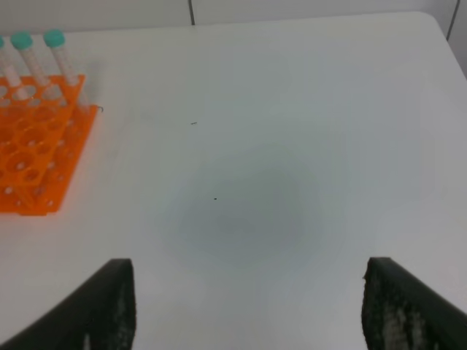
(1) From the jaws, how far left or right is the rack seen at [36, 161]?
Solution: 0.187 m left
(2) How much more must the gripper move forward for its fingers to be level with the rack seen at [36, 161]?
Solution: 0.317 m
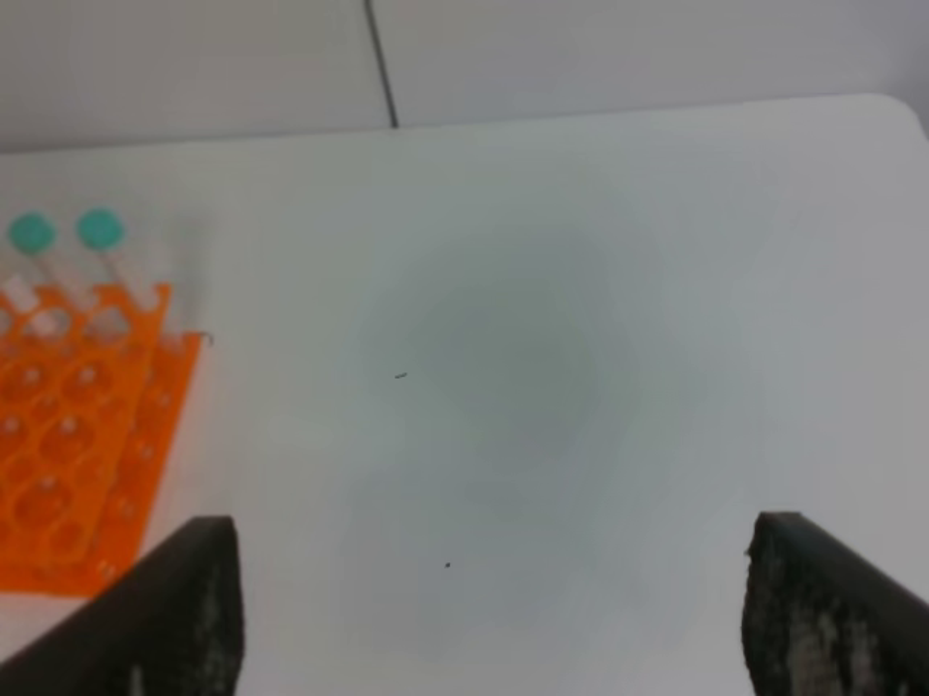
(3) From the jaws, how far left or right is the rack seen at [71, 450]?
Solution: 0.188 m left
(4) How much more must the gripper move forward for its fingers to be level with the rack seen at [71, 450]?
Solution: 0.292 m
